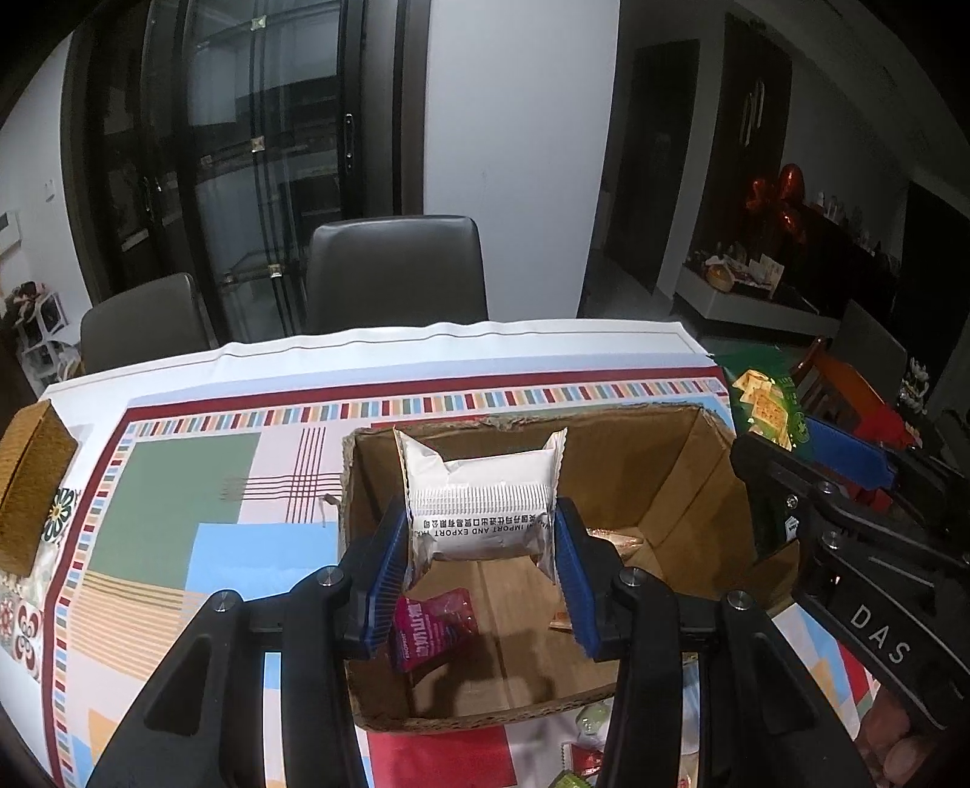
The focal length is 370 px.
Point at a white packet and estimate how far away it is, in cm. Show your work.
Location: (483, 507)
Edges: (407, 510), (553, 508)
Span in the image = √((553 − 407)² + (510 − 508)²) = 146 px
Real span ≈ 4.2 cm
Distance = focal length × real span ÷ span in the image = 370 × 4.2 ÷ 146 = 10.6 cm
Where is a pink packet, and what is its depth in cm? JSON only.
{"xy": [429, 627], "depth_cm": 20.3}
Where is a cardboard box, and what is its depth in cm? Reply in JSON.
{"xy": [648, 469], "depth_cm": 25.8}
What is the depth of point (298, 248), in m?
1.181
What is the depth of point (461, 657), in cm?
22.5
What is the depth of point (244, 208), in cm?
101.5
